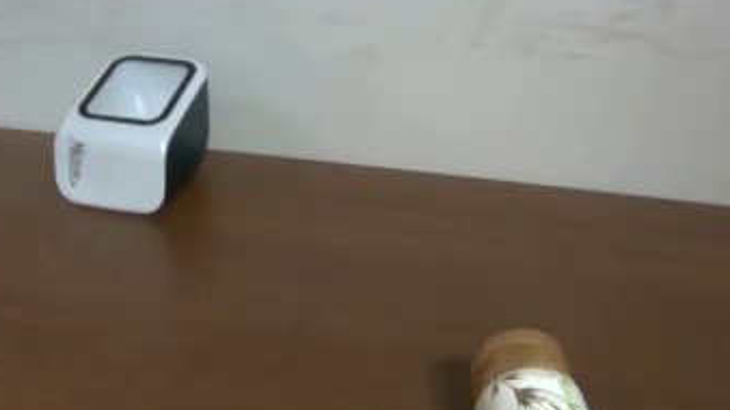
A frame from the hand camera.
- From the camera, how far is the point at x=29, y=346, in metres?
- 0.382 m, roughly.
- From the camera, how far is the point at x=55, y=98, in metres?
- 0.655 m, roughly.
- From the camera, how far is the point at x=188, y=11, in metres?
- 0.603 m, roughly.
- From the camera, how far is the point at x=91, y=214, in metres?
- 0.526 m, roughly.
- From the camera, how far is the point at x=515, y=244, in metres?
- 0.525 m, roughly.
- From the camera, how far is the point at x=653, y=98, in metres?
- 0.578 m, roughly.
